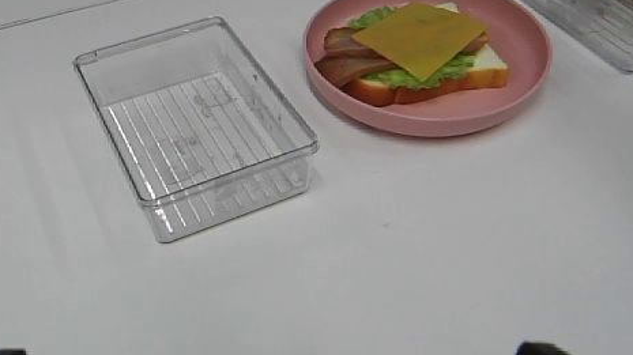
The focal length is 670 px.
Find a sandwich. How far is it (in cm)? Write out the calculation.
Position in the image: (414, 52)
Edge pixels: (316, 66), (487, 42)
Size in the image = sqrt((487 - 316)**2 + (66 - 42)**2) = 173 px
True size ~ 14.7 cm
Distance from the camera = focal length * true size / size in the image = 670 * 14.7 / 173 = 56.9 cm
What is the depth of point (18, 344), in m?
0.427
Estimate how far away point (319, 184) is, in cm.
51.2
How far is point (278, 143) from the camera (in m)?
0.541
